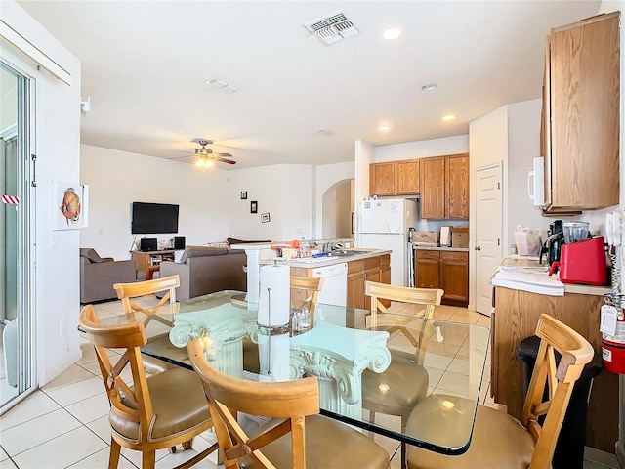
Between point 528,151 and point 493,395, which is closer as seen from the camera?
point 493,395

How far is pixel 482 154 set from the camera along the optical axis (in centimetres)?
461

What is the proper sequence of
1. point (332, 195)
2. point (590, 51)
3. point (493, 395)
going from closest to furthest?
point (590, 51) < point (493, 395) < point (332, 195)

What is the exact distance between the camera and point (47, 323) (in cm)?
259

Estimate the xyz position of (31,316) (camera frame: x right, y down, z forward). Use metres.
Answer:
(-2.11, 0.61, 2.46)

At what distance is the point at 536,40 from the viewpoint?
9.04ft

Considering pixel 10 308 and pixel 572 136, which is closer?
pixel 572 136

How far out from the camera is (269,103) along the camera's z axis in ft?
13.7

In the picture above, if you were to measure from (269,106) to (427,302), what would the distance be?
3.35 metres

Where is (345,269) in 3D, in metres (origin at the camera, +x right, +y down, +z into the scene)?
(0.38, 0.40, 3.75)

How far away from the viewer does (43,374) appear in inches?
99.4

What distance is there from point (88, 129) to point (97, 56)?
281 centimetres

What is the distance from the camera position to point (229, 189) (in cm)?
909

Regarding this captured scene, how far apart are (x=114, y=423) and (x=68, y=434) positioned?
94 cm

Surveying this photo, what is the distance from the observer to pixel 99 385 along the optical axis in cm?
252

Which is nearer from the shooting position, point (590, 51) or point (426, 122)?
point (590, 51)

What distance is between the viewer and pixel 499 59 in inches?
120

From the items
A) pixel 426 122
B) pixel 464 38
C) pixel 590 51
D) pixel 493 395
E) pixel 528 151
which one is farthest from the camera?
pixel 426 122

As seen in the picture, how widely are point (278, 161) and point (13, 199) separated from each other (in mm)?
6041

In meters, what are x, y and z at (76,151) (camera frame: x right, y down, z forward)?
(-2.13, -0.75, 2.96)

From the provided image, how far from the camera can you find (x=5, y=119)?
2498 mm

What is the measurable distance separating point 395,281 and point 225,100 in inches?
150

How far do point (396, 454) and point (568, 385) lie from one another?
3.73 feet
